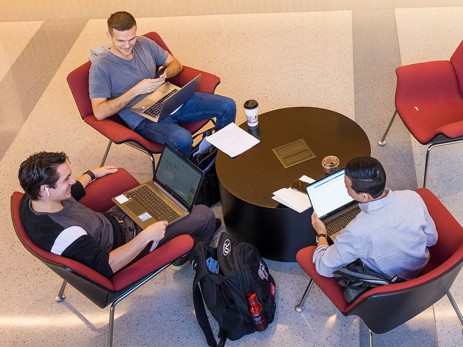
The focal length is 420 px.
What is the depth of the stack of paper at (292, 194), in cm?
228.9
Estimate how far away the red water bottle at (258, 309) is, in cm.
221.9
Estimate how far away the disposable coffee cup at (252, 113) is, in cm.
271.1
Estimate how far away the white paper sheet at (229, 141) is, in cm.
273.2
